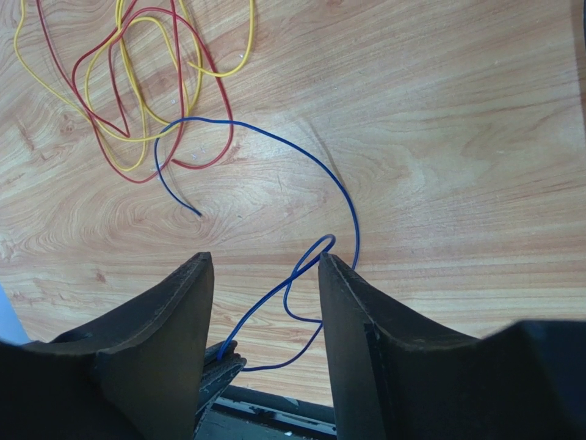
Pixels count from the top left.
Query: Order the spot at pixel (261, 241) and the spot at pixel (505, 263) by distance to the camera: which is closest?
Result: the spot at pixel (505, 263)
Query: Find the depth of the spot at pixel (242, 107).
Result: 24.2 cm
Query: If you stretched a string from the spot at pixel (307, 336) straight to the spot at pixel (505, 263), how long would it be?
Result: 14.5 cm
Query: Figure out whether the spot at pixel (102, 74) or the spot at pixel (473, 289) is nearer the camera.
Result: the spot at pixel (473, 289)
Query: Can you tell me which is farther away, the spot at pixel (307, 336) or the spot at pixel (76, 165)?
Result: the spot at pixel (76, 165)
Query: Distance, the spot at pixel (473, 289) to the spot at pixel (261, 241)?
Result: 13.5 cm
Query: Determine the distance from the spot at pixel (242, 107) to the spot at pixel (102, 74).
Result: 13.8 cm
